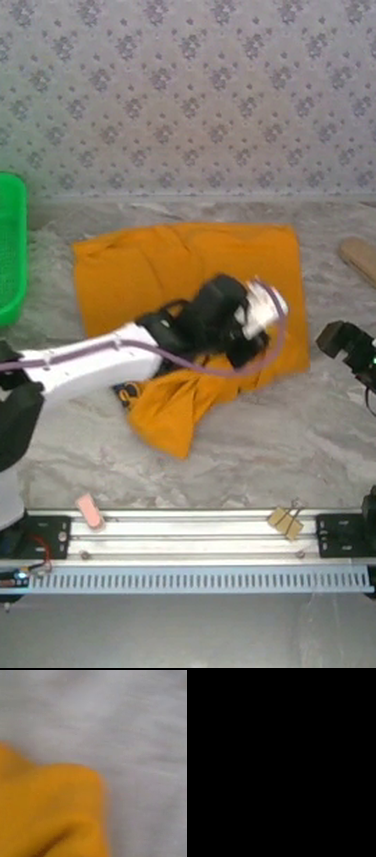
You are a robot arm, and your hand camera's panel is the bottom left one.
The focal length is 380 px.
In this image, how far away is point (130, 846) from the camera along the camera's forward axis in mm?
120

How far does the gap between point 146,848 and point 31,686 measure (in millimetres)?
67

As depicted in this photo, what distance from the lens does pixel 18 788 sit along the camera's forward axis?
0.116m

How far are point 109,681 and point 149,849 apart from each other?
0.057m

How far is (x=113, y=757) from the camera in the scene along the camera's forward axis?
4.95 inches

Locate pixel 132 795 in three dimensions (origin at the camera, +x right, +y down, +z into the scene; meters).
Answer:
(0.012, 0.010, 0.123)

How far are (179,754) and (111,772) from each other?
2.2 centimetres

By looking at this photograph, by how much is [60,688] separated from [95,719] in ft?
0.054

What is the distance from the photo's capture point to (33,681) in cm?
13.2

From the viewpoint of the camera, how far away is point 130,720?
0.418ft

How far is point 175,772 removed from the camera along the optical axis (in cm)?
12.4

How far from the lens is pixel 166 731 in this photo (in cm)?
12.6

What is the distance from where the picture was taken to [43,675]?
13.2 cm

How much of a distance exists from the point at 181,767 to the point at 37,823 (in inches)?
1.95

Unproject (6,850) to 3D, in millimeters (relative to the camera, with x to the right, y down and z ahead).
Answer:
(-25, 25, 104)

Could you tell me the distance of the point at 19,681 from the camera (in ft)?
0.434

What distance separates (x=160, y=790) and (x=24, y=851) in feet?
0.158

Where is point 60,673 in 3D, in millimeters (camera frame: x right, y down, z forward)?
(-12, -31, 132)
